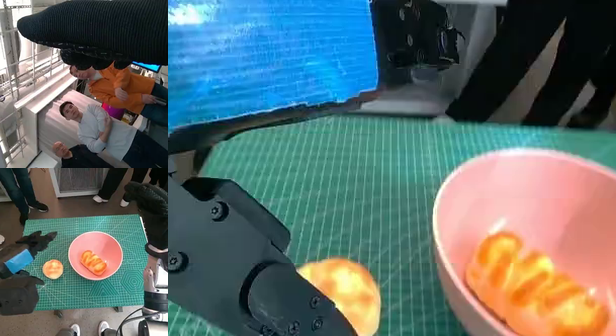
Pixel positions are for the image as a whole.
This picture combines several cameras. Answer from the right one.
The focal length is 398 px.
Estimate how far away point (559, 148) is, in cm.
52.1
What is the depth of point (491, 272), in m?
0.32
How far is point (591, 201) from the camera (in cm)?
35.4
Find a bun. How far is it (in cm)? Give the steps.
Position in the image: (348, 296)
Edge pixels: (322, 260), (378, 321)
Span in pixels = √((378 - 322)² + (321 - 260)²) = 83 px
Real span ≈ 6.5 cm
Depth = focal length · real span / span in pixels = 398 · 6.5 / 83 = 31.2 cm
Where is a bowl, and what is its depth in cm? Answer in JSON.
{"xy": [608, 211], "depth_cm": 34.4}
